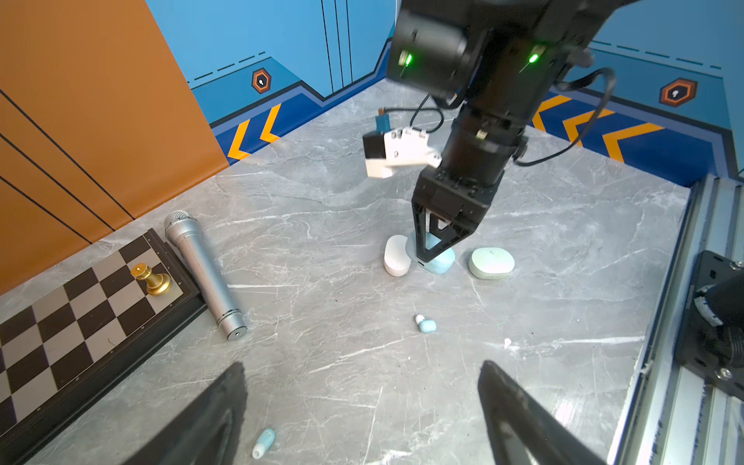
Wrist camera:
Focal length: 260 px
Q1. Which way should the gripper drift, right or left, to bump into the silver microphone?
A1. left

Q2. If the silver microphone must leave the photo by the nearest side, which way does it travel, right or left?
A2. left

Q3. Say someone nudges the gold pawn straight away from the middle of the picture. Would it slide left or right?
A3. left

